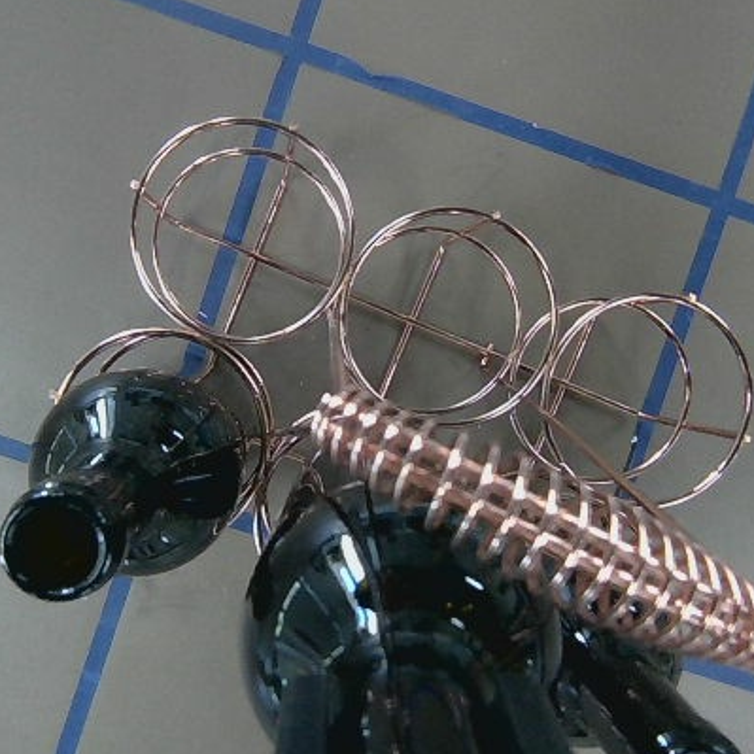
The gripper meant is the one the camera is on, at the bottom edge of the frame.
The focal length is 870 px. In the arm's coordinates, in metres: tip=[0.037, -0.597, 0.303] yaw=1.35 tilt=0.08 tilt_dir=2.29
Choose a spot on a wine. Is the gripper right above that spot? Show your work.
Wine: at (341, 594)
Where the gripper would land: (412, 728)
Error right in the image ≈ -0.011 m
Error up in the image ≈ 0.019 m
Image right, in the arm's axes = (cos(yaw), sin(yaw)) = (cos(1.35), sin(1.35)) = (0.219, 0.976)
Image up, in the arm's axes = (-sin(yaw), cos(yaw)) = (-0.976, 0.219)
Move = error right * image right + error up * image up = -0.011 * (0.219, 0.976) + 0.019 * (-0.976, 0.219) = (-0.021, -0.007) m
Target = tip + move = (0.037, -0.597) + (-0.021, -0.007) = (0.016, -0.604) m
Length of the move = sqrt((-0.021)^2 + (-0.007)^2) = 0.022 m
Lined up (within 0.02 m)? 0.022 >= 0.02, so no
